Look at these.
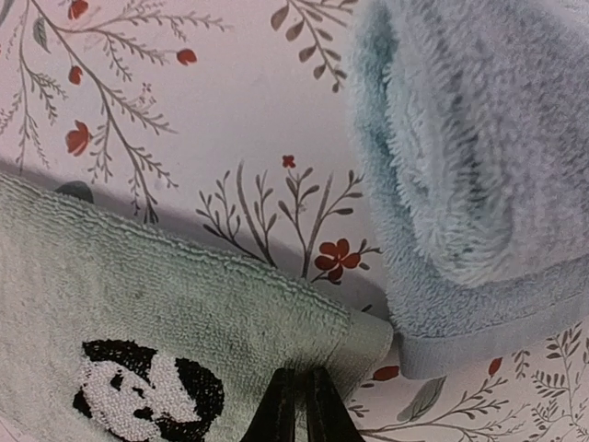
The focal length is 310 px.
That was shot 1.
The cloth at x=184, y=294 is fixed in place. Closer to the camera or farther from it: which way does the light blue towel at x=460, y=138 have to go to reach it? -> Farther
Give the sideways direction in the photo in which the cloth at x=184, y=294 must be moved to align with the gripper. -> Right
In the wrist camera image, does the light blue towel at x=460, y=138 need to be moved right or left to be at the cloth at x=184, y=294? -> Left
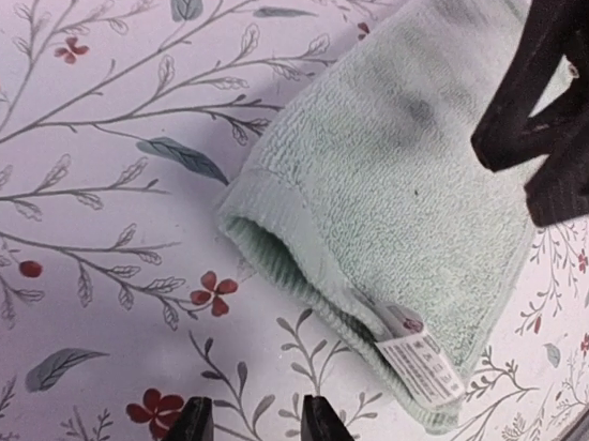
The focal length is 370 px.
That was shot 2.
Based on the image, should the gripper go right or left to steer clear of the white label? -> Left
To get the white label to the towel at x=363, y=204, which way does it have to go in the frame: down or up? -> Up
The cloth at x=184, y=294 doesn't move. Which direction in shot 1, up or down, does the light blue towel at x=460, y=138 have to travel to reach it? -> Down
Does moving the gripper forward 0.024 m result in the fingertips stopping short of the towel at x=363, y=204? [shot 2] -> Yes
